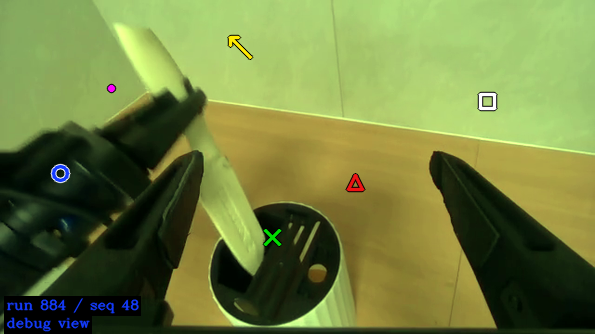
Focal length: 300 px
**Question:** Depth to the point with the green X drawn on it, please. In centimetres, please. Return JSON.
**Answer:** {"answer_cm": 36}

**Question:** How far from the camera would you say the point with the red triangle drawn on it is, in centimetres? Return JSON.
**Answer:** {"answer_cm": 66}

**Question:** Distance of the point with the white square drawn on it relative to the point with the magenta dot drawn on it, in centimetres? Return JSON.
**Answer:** {"answer_cm": 112}

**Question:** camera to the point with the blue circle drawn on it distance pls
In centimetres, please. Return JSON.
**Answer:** {"answer_cm": 19}

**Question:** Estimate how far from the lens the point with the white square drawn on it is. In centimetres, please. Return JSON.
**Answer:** {"answer_cm": 62}

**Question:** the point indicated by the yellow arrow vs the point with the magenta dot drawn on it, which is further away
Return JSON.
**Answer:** {"answer": "point with the magenta dot drawn on it"}

